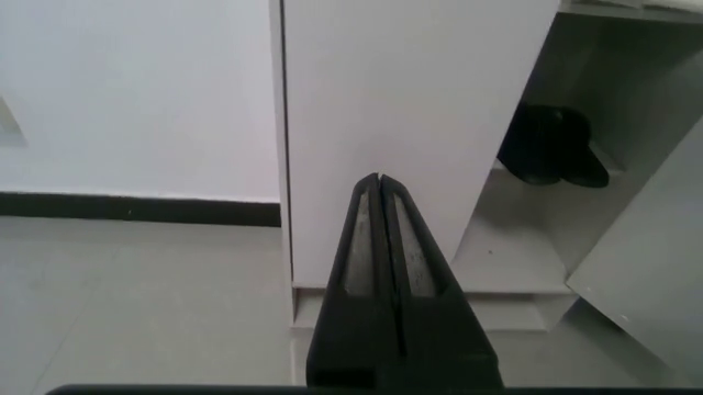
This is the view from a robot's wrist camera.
A string stretched from the point at (145,352) to the point at (43,269) would measure 30 centimetres.
A string stretched from the point at (524,306) to the point at (237,181) would measure 63 centimetres.
A string stretched from the point at (602,165) to the point at (219,311) would measure 66 centimetres.
From the lens, the point at (237,181) is about 74 centimetres away.
Seen from the camera, the point at (524,306) lies at a depth of 70 centimetres.
By my estimate, the point at (219,311) is 66 centimetres from the camera.
